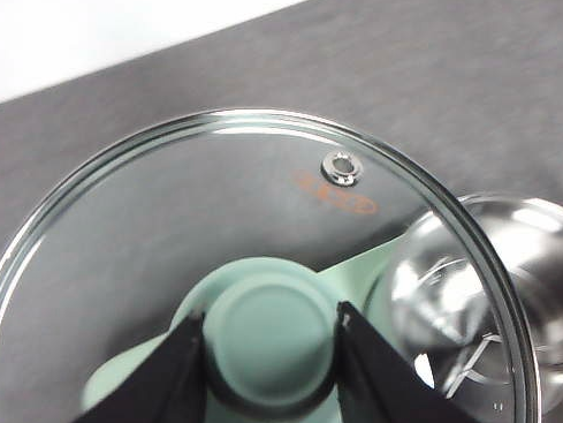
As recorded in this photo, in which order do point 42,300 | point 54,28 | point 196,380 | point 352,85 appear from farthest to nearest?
point 352,85, point 54,28, point 42,300, point 196,380

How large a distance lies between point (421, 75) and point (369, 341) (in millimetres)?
508

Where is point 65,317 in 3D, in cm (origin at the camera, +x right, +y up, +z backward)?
(-6.4, -3.1, -15.4)

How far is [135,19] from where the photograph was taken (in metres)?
0.512

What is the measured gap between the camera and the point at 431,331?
357 millimetres

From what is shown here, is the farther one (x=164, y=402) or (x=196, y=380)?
(x=196, y=380)

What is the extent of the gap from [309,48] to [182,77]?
0.466 ft

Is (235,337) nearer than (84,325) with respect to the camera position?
Yes

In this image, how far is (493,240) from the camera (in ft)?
1.130

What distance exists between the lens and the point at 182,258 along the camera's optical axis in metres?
0.165

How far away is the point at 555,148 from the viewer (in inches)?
20.76

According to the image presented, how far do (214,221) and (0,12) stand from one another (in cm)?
38.8

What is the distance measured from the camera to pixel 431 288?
1.171ft

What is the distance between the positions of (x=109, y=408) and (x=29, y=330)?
8.2cm

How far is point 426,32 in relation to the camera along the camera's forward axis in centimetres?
58.8

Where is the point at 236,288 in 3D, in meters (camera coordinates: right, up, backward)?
(-0.009, -0.016, -0.110)

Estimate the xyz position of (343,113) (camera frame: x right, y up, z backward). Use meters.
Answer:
(0.064, 0.101, -0.535)

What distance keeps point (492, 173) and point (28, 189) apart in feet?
1.447

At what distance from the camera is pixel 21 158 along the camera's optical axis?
1.633 feet

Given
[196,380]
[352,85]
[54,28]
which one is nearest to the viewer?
[196,380]

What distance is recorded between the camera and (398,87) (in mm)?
553

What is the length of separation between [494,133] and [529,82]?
8.2cm

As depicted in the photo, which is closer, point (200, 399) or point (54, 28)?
point (200, 399)
